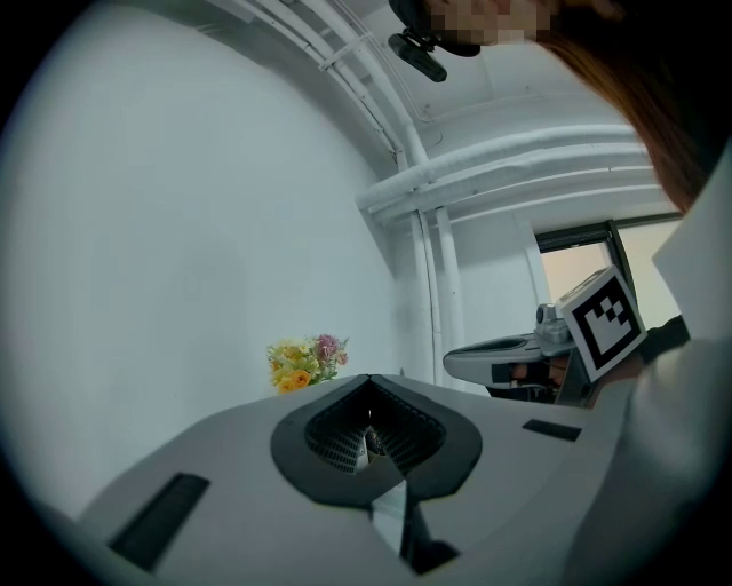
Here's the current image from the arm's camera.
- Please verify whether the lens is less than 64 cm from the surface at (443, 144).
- No
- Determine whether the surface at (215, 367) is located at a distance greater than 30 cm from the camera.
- Yes
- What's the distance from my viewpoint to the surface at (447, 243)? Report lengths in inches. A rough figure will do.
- About 41 in from the camera.
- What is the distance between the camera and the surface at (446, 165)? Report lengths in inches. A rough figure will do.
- I'd say 31 in.
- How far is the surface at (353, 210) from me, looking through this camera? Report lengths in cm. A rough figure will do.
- About 109 cm from the camera.
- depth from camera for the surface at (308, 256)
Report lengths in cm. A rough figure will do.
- It's about 74 cm away.
